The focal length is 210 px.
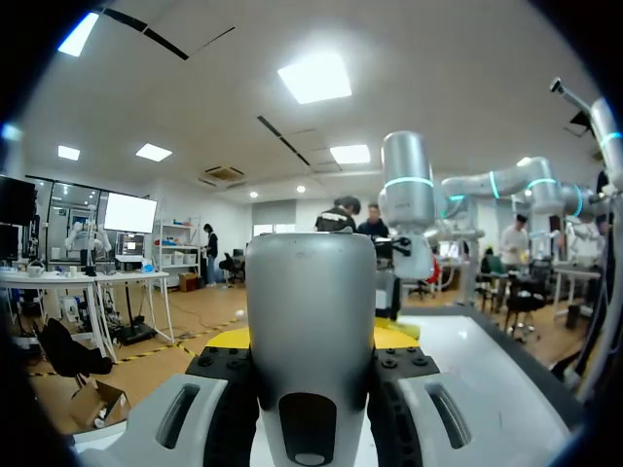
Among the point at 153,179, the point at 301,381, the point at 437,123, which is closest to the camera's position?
the point at 301,381

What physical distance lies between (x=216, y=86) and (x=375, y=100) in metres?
1.749

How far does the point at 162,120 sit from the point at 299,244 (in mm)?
3140

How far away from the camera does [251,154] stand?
321.6cm

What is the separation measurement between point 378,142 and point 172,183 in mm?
4503

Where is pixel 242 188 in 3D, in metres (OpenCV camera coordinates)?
(-1.793, -1.271, 4.709)

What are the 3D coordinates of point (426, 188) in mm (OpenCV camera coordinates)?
(201, -95, 330)

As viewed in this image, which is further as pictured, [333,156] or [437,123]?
[333,156]

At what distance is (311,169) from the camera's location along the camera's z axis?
3991 millimetres

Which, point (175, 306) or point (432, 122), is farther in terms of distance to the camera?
point (175, 306)

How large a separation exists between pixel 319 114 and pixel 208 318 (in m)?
3.069

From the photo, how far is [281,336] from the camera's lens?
65 millimetres

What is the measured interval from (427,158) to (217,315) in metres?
3.071

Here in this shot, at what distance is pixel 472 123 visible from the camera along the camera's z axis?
180.1 centimetres

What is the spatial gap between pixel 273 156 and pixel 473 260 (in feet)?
11.161

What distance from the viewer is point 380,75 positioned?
4.806ft

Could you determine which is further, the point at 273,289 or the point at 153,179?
the point at 153,179

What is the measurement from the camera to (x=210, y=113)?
196.0cm

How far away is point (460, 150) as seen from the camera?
253.4 cm

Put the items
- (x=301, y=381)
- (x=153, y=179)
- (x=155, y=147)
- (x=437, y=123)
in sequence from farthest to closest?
(x=153, y=179) > (x=155, y=147) > (x=437, y=123) > (x=301, y=381)

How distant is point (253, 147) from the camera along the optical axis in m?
2.978

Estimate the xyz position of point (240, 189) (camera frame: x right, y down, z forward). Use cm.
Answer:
(-186.1, -126.1, 475.3)

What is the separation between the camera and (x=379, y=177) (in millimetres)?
4045
